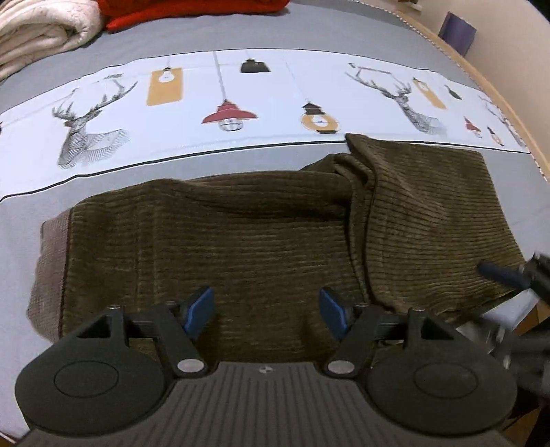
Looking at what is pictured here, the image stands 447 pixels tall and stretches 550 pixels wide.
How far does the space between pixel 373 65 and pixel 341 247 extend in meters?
0.535

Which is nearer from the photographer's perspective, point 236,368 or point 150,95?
point 236,368

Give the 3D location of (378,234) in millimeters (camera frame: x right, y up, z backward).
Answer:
(109, -3, -239)

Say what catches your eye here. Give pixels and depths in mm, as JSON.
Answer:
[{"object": "bed", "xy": [275, 35], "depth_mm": 513}]

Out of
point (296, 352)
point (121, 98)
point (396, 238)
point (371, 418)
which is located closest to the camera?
point (371, 418)

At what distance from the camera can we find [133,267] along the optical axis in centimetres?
20.6

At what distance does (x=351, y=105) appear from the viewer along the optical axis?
0.401 meters

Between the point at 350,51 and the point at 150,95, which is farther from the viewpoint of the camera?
the point at 350,51

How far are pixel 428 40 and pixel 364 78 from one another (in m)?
0.945

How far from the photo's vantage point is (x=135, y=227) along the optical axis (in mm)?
214

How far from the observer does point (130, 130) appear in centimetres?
31.4

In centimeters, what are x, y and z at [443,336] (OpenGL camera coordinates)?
(6.2, -3.7, -6.9)

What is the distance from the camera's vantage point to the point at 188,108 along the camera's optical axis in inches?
13.58

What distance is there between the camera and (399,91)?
18.25 inches

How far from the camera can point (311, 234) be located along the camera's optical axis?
0.252 meters

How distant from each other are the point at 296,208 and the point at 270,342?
5.04 inches

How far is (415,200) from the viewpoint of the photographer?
0.822ft

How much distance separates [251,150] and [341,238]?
161mm
